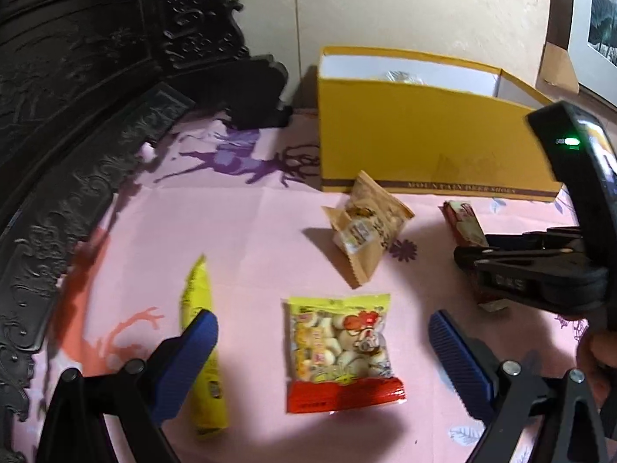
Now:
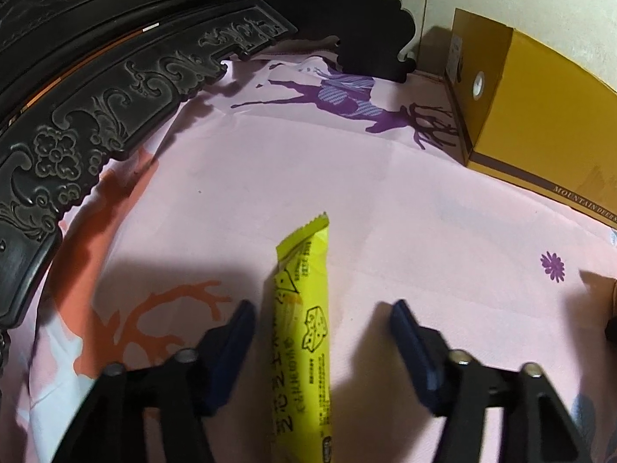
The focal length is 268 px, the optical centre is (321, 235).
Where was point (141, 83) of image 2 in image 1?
[87, 186]
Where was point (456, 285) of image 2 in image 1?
[302, 282]
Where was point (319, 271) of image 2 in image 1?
[203, 287]
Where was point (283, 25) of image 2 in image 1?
[183, 102]
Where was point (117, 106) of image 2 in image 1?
[76, 205]
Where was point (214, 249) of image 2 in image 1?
[152, 288]
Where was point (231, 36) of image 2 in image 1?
[142, 129]
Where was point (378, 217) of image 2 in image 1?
[248, 247]
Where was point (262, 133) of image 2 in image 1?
[175, 202]
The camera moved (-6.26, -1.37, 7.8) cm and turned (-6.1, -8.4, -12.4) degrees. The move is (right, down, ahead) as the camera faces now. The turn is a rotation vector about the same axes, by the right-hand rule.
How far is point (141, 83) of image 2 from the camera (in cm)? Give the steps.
In image 1: (87, 186)
Lens distortion: too large to triangulate
Estimated depth ≈ 12.3 cm
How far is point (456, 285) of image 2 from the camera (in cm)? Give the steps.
In image 1: (302, 282)
Lens distortion: too large to triangulate
Estimated depth ≈ 13.0 cm
